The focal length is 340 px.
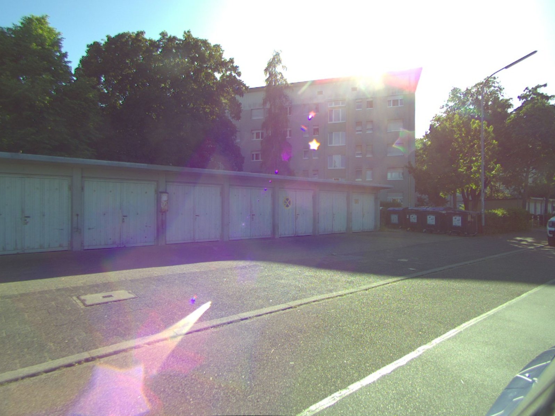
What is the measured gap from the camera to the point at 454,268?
922 cm

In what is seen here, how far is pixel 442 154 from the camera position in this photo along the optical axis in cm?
2531

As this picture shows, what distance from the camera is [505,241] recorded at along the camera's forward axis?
16.1 metres

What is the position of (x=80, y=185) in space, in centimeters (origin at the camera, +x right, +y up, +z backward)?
(-625, 69, -1046)

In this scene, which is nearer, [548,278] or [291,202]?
[548,278]

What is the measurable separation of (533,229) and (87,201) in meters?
26.1

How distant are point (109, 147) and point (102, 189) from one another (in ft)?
44.1

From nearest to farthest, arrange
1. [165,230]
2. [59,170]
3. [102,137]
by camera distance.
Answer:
[59,170], [165,230], [102,137]

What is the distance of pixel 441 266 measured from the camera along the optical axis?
375 inches

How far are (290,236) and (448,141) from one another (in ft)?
49.9

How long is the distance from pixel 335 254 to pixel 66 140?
16.2 m

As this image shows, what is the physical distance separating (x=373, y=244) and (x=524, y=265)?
16.4 feet

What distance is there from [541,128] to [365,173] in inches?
669

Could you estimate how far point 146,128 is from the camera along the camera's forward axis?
24.4m

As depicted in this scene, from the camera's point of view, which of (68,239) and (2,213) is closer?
(2,213)

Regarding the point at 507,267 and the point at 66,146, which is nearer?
the point at 507,267

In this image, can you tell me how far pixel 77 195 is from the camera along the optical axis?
10.4 m

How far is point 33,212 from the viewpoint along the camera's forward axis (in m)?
9.75

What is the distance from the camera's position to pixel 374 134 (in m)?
40.5

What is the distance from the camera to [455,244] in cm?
1448

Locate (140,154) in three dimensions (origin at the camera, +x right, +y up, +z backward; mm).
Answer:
(-9752, 3691, -23758)

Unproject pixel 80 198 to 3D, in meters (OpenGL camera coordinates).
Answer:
(-6.25, 0.28, -10.47)

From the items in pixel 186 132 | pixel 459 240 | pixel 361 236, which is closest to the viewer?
pixel 459 240
